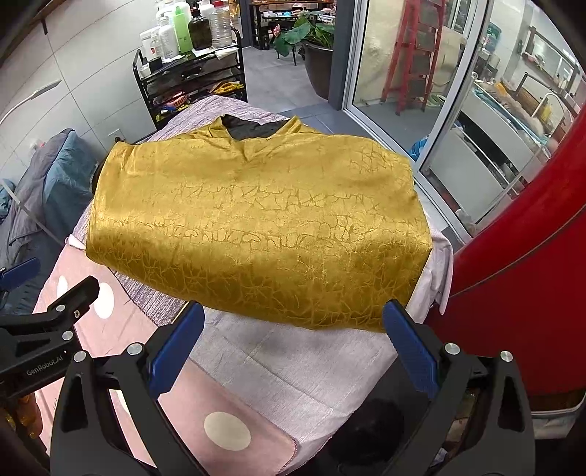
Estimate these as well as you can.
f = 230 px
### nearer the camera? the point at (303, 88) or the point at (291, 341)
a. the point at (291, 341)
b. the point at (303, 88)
a

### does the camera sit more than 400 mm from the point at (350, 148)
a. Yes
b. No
b

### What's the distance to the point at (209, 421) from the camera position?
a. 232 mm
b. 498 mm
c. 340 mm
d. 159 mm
a

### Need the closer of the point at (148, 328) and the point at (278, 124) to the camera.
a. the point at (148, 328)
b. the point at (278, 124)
a

